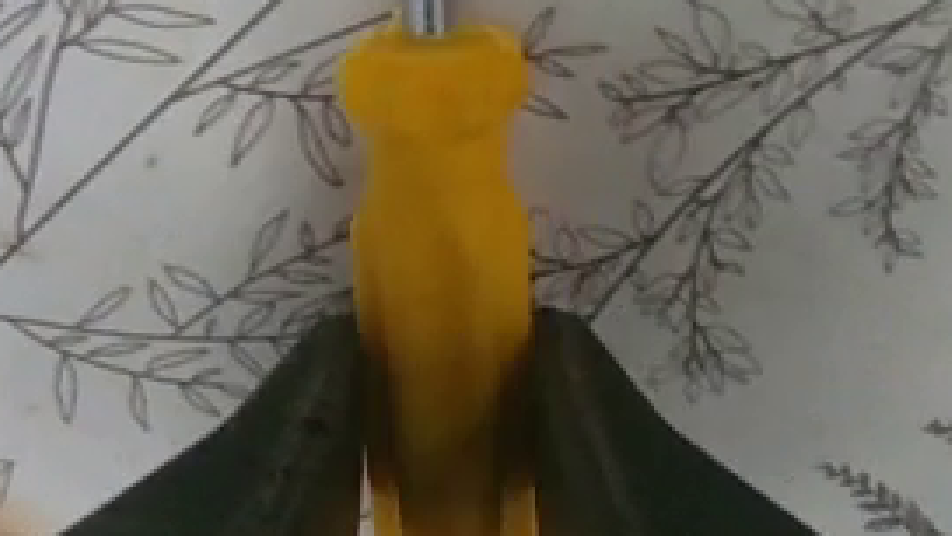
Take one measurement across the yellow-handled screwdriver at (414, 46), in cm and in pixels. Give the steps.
Actual size ≈ 1.5 cm
Edges: (357, 48), (518, 45)
Size in pixels = √((518 - 357)² + (48 - 45)²) = 161 px
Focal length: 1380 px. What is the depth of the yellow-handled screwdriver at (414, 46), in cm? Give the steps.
Depth = focal length × actual size / size in pixels = 1380 × 1.5 / 161 = 12.9 cm
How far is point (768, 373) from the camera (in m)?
0.154
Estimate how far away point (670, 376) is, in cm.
15.4
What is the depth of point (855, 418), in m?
0.156
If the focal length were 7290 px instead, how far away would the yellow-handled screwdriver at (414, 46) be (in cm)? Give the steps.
Depth = focal length × actual size / size in pixels = 7290 × 1.5 / 161 = 67.9 cm
